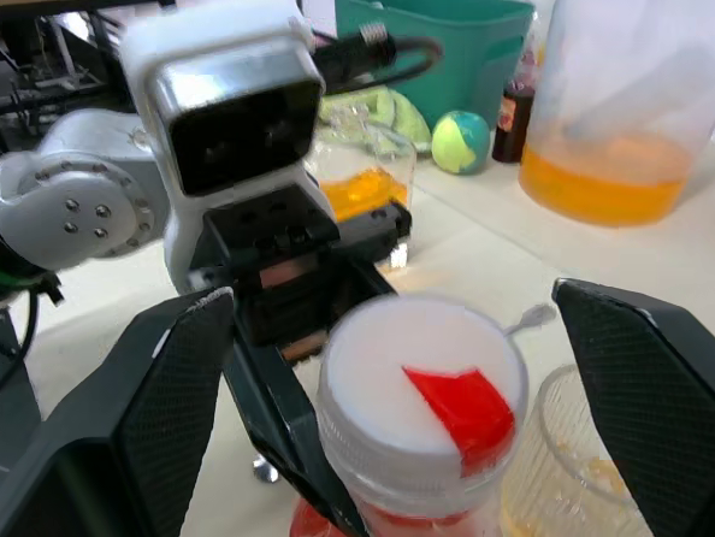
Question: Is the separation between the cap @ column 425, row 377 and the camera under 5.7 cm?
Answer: No.

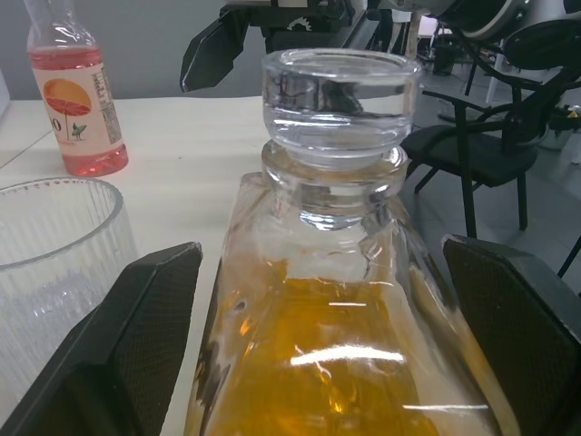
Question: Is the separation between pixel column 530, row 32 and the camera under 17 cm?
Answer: No.

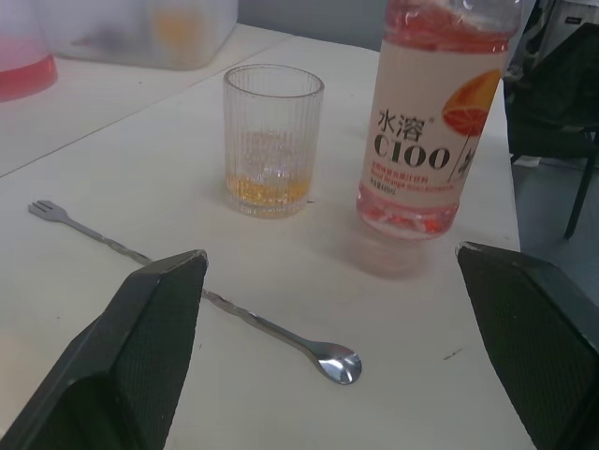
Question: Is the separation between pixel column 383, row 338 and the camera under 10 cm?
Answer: No.

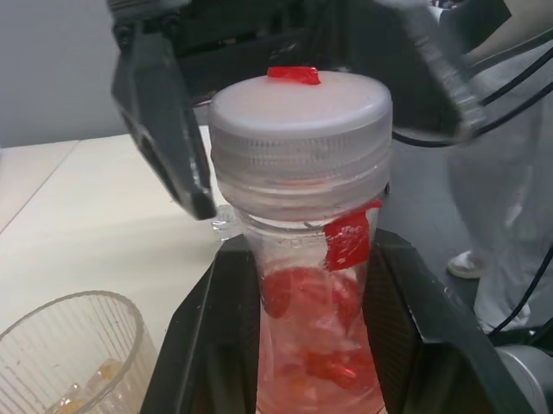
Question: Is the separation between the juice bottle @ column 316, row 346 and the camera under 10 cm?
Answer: Yes.

